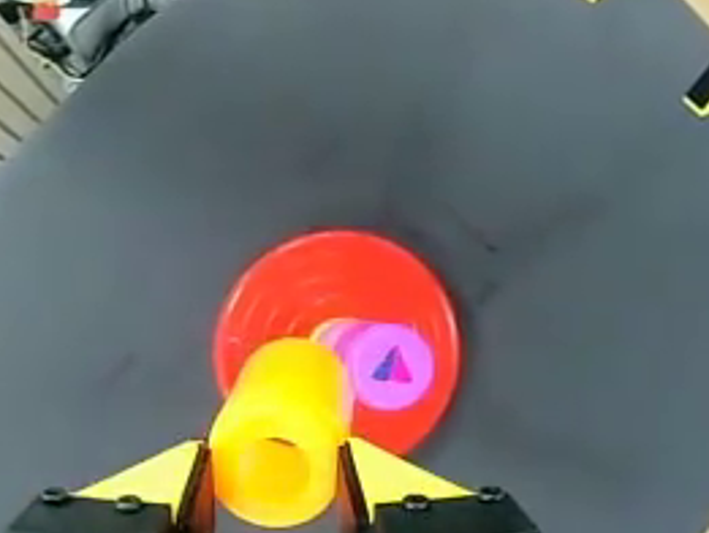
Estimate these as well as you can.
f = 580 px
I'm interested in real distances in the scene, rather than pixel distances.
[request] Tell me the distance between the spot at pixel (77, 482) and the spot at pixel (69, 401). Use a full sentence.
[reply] Going straight from the spot at pixel (77, 482) to the spot at pixel (69, 401) covers 65 mm.
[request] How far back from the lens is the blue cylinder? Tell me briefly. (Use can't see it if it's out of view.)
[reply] can't see it
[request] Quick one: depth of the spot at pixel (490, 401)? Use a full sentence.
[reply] The distance from the camera to the spot at pixel (490, 401) comes out to 413 mm.
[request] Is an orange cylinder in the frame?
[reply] yes
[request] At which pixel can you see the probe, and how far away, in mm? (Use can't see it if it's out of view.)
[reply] can't see it
